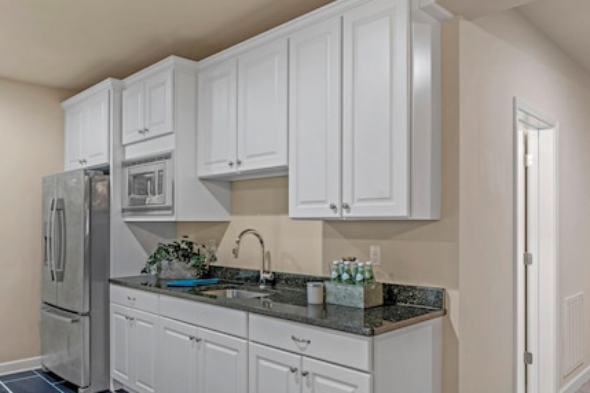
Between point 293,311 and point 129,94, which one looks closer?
point 293,311

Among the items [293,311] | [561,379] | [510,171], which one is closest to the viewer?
[293,311]

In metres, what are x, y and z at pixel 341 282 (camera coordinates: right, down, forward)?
(0.24, 0.45, 2.57)

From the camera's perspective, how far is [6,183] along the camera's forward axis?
4.18m

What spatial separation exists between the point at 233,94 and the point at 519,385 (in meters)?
3.00

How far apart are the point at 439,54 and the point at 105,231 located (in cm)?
272

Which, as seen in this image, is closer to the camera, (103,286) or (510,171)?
(510,171)

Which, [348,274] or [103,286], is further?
[103,286]

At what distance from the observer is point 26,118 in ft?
14.3

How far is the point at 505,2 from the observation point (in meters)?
2.45

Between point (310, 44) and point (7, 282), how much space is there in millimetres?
3402

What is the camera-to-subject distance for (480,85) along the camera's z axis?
107 inches

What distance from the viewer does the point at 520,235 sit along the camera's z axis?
373 cm

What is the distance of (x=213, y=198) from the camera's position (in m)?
3.72

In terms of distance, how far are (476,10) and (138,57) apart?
251 cm

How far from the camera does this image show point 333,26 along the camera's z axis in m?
2.64

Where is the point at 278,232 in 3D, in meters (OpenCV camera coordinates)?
(-0.12, 0.26, 3.50)

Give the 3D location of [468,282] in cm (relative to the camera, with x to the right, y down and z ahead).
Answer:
(87, 44, 251)

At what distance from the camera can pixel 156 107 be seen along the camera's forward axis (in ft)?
11.9

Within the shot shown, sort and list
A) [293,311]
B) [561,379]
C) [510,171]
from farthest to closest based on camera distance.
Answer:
[561,379] > [510,171] > [293,311]

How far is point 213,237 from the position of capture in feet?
13.2

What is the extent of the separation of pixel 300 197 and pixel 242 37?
1.46m

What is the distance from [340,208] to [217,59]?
153cm
